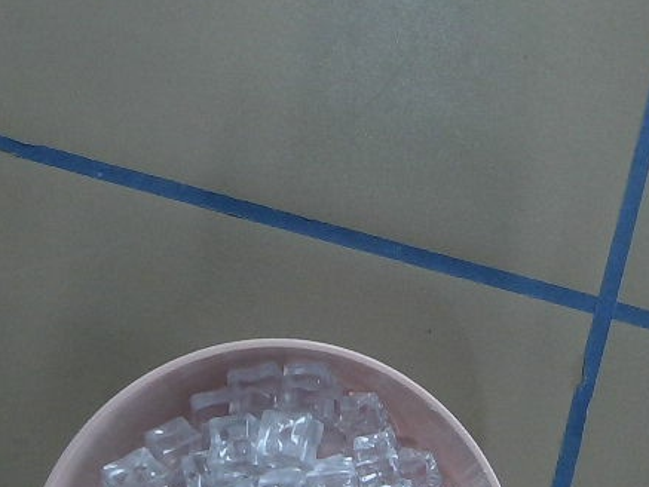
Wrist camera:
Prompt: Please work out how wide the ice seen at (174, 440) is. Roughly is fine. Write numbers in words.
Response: Two centimetres

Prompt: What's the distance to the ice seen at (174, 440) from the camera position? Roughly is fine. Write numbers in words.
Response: Thirty-three centimetres

